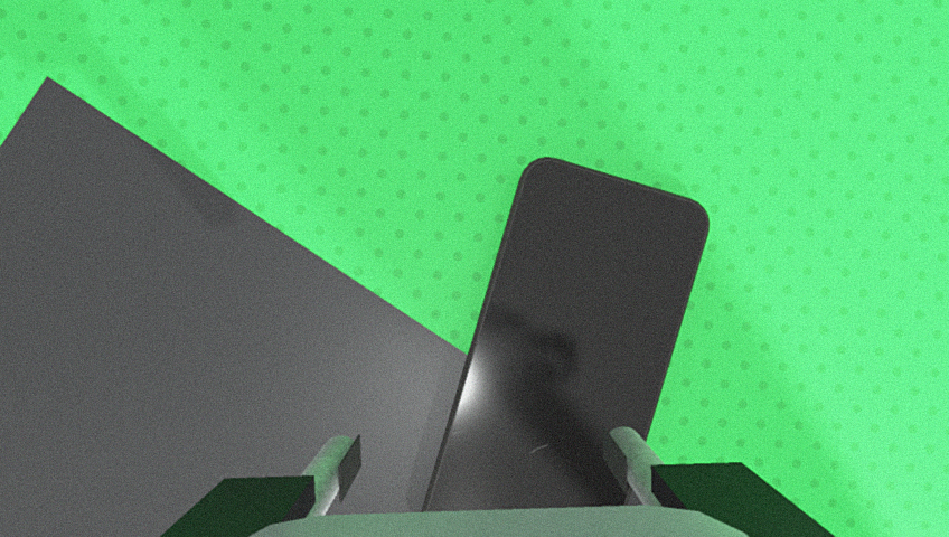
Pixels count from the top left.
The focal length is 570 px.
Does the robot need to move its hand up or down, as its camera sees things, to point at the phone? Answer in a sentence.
Seen from the hand camera, aiming at the phone calls for a shift up.
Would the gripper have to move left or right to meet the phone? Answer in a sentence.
In the photo, the phone is found to the right of the gripper.
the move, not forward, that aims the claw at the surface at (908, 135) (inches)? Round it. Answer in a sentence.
The alignment correction needed for the surface at (908, 135) in the end effector's frame is 7 inches to the right and 4 inches up.
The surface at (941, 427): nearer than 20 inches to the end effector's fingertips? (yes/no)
Yes
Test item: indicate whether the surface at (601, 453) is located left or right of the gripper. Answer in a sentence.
Aligning the TCP with the surface at (601, 453) requires a shift to the right.
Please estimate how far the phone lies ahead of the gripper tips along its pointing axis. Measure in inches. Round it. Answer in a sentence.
The along-axis distance from the fingertips to the phone works out to 2 inches.
